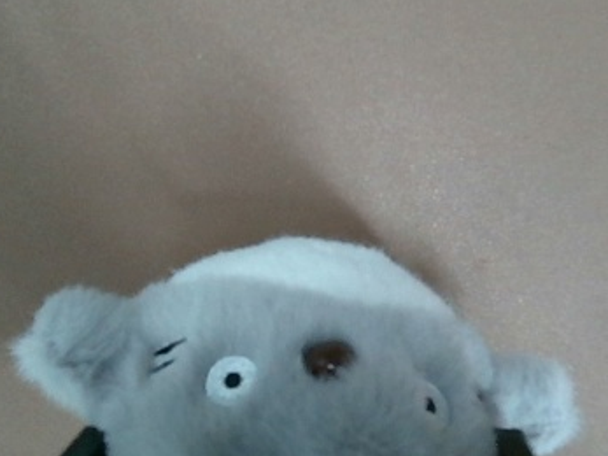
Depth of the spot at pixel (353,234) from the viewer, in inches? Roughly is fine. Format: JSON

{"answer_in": 7}

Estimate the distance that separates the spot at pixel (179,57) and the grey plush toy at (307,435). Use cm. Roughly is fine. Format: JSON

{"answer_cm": 9}

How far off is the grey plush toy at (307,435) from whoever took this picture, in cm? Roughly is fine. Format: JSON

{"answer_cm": 12}

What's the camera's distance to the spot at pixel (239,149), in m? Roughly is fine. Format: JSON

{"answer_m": 0.17}

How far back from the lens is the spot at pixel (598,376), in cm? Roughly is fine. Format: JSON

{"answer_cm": 21}

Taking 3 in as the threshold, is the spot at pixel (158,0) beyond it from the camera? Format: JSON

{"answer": true}

